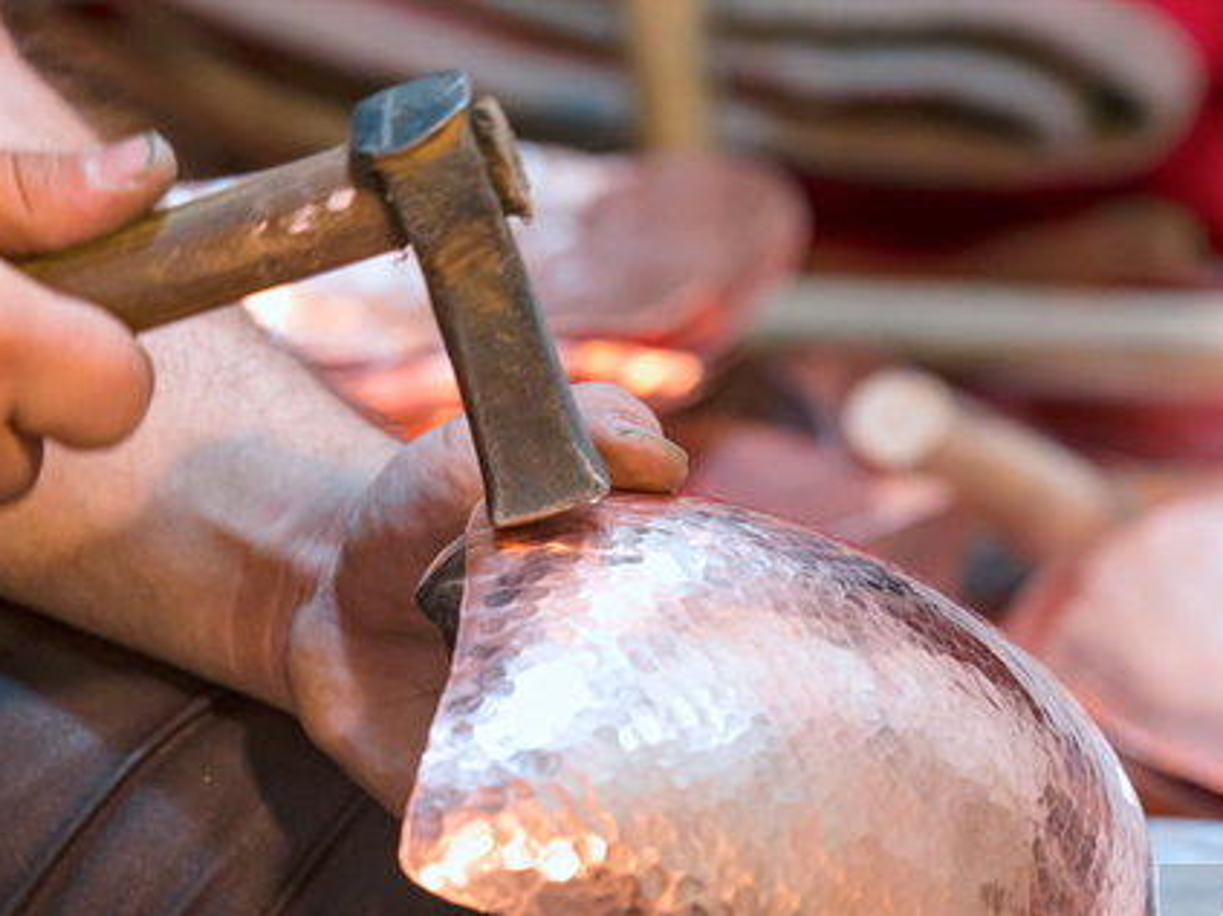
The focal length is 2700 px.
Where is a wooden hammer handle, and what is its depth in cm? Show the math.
Location: (258, 232)
Edges: (44, 284), (518, 157)
Size in pixels = √((518 − 44)² + (284 − 157)²) = 491 px
Real size ≈ 12.3 cm
Distance from the camera = focal length × real size / size in pixels = 2700 × 12.3 / 491 = 67.6 cm
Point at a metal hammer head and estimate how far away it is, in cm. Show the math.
Location: (481, 287)
Edges: (412, 85), (556, 512)
Size in pixels = √((556 − 412)² + (512 − 85)²) = 451 px
Real size ≈ 11.0 cm
Distance from the camera = focal length × real size / size in pixels = 2700 × 11.0 / 451 = 65.9 cm
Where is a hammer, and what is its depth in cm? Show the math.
Location: (377, 212)
Edges: (18, 264), (602, 466)
Size in pixels = √((602 − 18)² + (466 − 264)²) = 618 px
Real size ≈ 15.1 cm
Distance from the camera = focal length × real size / size in pixels = 2700 × 15.1 / 618 = 66.0 cm
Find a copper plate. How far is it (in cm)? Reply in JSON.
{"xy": [796, 807], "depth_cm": 61.5}
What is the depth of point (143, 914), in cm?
77.5
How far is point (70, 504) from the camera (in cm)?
84.1
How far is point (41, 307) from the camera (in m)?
0.679
